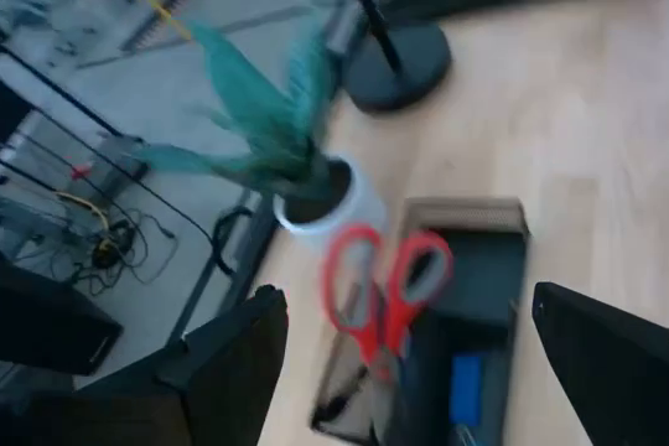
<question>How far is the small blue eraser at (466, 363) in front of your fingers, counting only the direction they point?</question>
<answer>6.7 inches</answer>
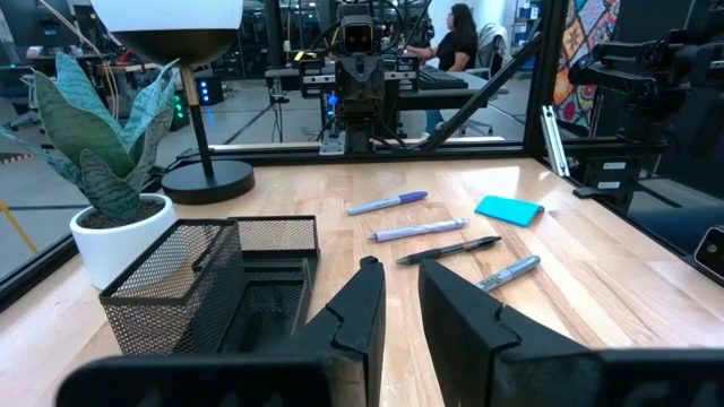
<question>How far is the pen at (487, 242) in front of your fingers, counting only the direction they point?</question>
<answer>12.3 inches</answer>
